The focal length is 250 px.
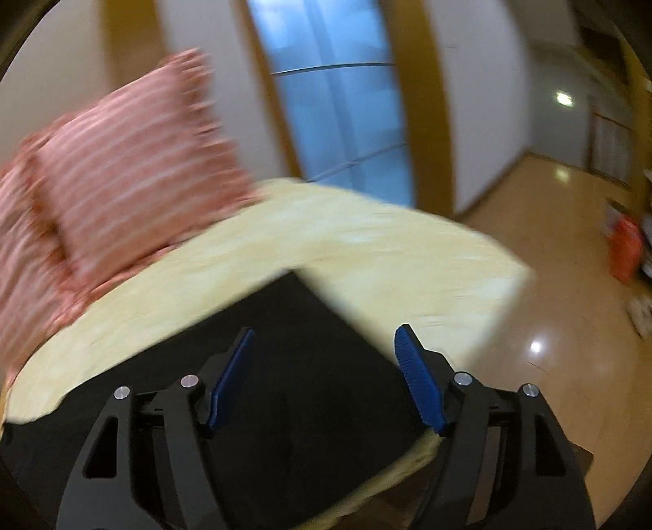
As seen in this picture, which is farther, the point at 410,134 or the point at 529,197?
the point at 529,197

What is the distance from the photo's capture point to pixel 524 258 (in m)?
1.118

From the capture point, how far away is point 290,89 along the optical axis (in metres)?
0.861

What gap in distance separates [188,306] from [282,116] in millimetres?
592

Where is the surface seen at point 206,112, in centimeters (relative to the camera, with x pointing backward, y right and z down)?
(-46.1, -27.4, -35.5)

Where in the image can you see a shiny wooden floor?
[562,253]

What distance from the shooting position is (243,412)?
0.412ft

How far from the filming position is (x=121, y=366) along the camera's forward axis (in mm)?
168

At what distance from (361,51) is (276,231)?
1.248 m

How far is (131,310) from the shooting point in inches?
9.50

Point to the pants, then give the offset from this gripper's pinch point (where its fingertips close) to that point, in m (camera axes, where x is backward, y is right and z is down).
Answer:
(285, 367), offset (-0.018, -0.025, 0.027)

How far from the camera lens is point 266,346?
0.165m

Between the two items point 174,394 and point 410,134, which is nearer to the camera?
point 174,394

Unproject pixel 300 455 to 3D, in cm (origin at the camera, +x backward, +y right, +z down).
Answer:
(-10.0, -1.2, 9.5)

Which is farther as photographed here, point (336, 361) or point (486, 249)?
point (486, 249)

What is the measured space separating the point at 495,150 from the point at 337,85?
1.434 meters

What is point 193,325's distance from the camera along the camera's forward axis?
0.198 meters

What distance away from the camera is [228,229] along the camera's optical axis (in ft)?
1.133

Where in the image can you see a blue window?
(338, 102)

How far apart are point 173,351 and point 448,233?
0.265 meters
